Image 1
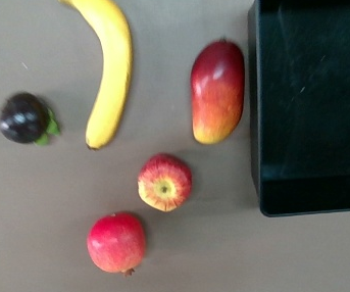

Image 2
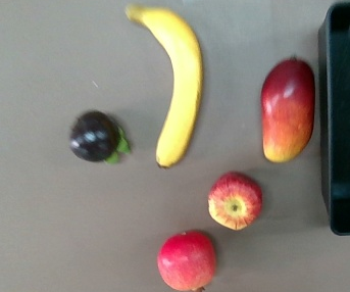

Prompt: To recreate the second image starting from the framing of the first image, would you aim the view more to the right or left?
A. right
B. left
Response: B. left

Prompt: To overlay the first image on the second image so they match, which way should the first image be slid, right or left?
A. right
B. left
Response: A. right

